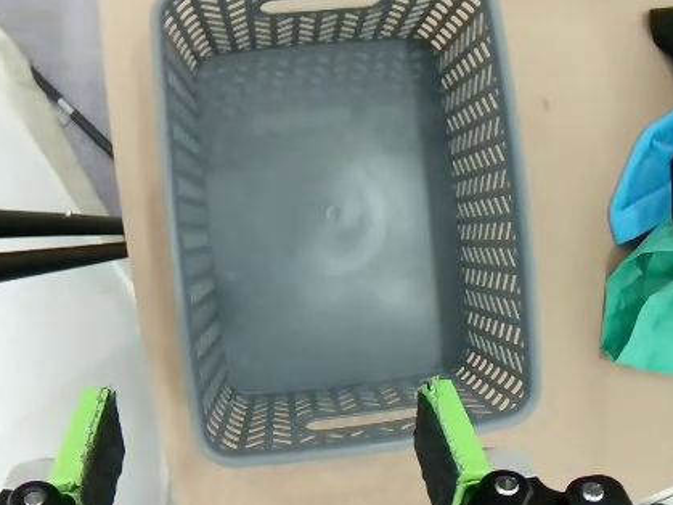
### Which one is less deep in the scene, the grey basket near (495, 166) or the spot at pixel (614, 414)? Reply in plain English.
the grey basket near (495, 166)

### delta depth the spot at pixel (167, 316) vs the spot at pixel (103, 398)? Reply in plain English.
Looks like 33.6 centimeters.

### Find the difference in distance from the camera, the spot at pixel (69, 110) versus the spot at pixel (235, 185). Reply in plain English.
That's about 79.3 centimeters.

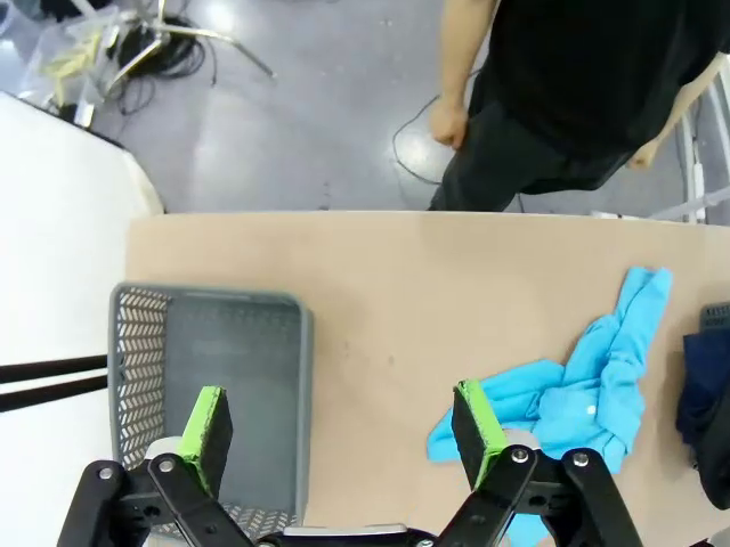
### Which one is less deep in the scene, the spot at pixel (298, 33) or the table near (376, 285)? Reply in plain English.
the table near (376, 285)

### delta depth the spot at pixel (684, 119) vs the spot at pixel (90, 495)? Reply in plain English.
Looks like 127.4 centimeters.

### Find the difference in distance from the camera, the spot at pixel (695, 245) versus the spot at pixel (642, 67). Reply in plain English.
That's about 16.8 centimeters.

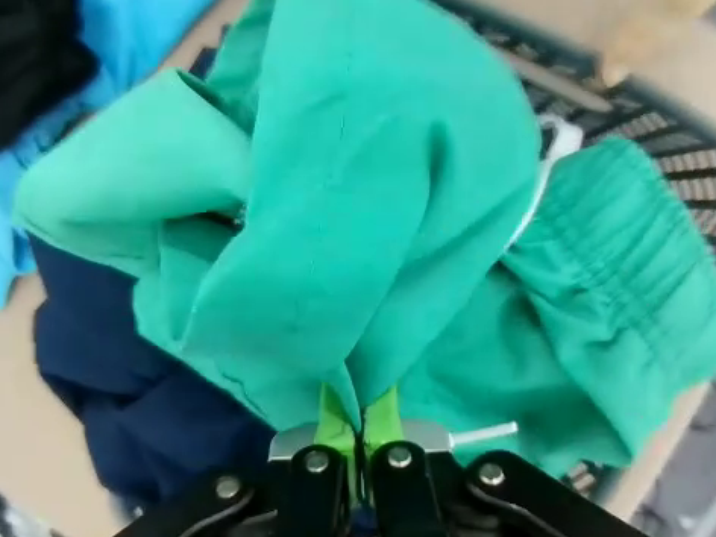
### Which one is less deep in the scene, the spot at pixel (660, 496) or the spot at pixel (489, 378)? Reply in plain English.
the spot at pixel (489, 378)

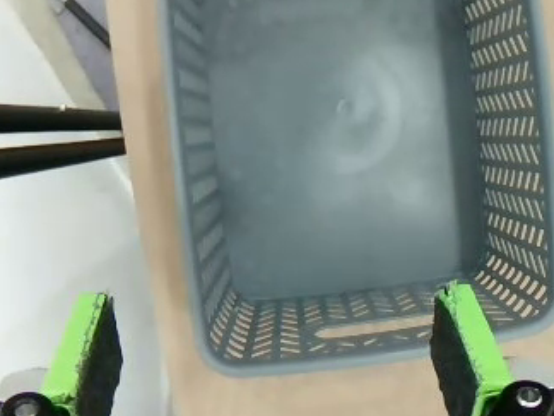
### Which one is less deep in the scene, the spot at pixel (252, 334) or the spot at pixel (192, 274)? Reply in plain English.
the spot at pixel (192, 274)

